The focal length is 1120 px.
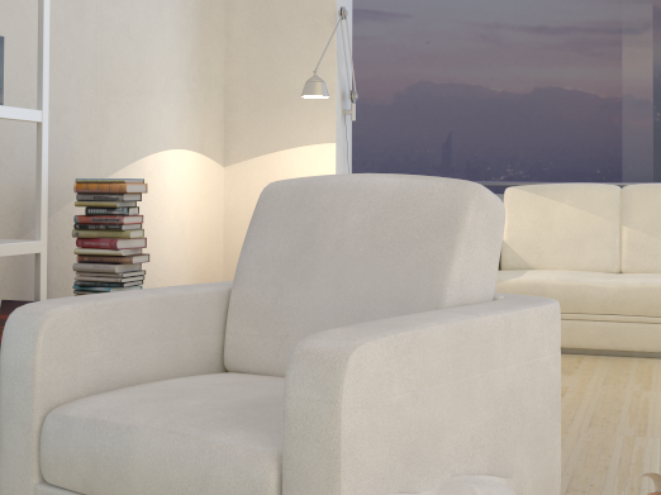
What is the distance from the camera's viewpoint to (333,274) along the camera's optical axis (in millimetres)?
2589

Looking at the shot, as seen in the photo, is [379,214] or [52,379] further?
[379,214]

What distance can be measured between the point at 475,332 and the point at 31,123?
3.02 metres

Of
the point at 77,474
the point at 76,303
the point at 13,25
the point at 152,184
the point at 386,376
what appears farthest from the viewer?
the point at 152,184

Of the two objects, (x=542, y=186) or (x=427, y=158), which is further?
(x=427, y=158)

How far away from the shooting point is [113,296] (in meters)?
2.53

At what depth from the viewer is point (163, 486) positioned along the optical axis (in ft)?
6.88

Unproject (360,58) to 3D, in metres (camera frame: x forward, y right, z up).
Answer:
(13.59, 0.36, 2.30)

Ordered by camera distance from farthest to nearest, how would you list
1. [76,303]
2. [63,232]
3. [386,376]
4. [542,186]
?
[542,186] → [63,232] → [76,303] → [386,376]

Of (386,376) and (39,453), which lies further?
(39,453)

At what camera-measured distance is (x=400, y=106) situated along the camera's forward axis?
13.8 metres

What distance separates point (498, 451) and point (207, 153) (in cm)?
448

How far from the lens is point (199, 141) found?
6435mm

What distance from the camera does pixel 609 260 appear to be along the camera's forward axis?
6173 mm

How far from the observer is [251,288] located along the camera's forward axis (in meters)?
2.73

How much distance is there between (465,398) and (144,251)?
383 centimetres

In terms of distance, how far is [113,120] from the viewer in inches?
213

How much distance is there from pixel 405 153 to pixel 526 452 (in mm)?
11627

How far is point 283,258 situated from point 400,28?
451 inches

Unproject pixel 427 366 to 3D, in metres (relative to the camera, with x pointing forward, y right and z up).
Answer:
(2.07, 0.17, -0.21)

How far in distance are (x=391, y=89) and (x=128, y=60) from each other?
8.49m

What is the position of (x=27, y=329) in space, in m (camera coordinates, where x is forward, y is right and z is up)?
(2.36, -0.64, -0.17)

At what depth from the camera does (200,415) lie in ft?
7.14
